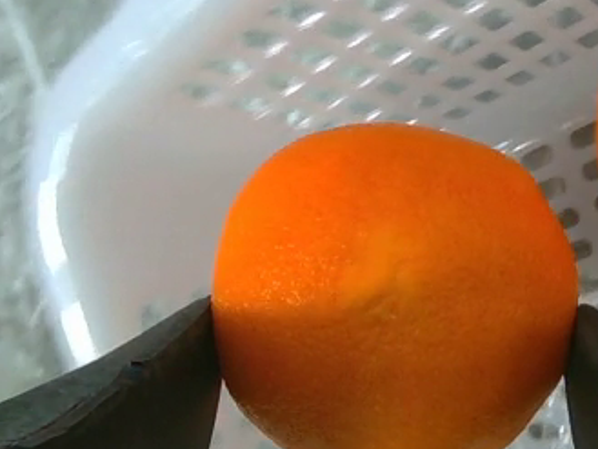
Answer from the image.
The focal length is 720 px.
**For this photo, is point (24, 148) or point (393, 44) closer to the camera?**
Point (393, 44)

**What distance is point (504, 340) from the camera at (inches)? No need to be exact.**
5 inches

**Report the depth value at point (509, 19). Give it in inches. No need to be exact.**
6 inches

**I need to know: is point (86, 149) nearer the camera than point (89, 408) is?**
Nope

